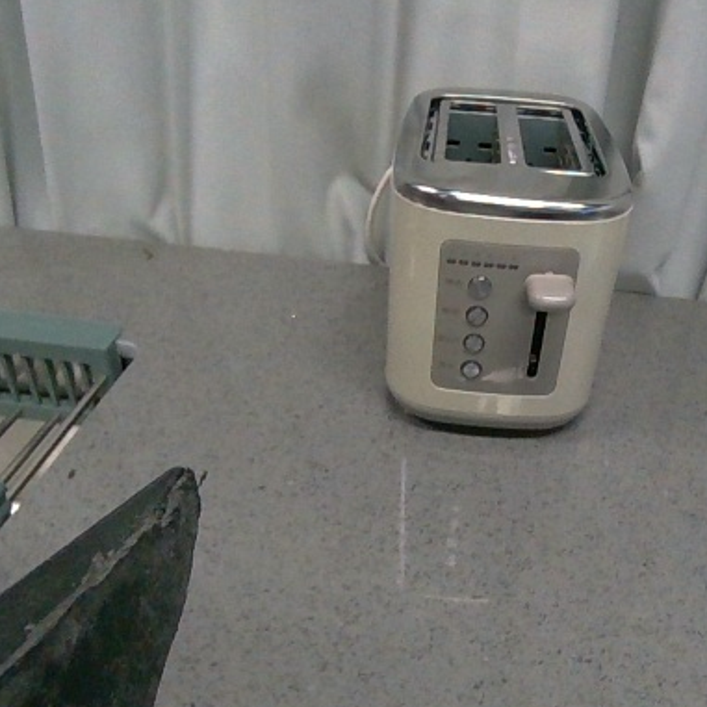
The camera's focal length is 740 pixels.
**Planning a pinch grasp on the cream toaster at (511,182): how wide is it?
A. 567 millimeters B. 284 millimeters C. 71 millimeters D. 142 millimeters**
D

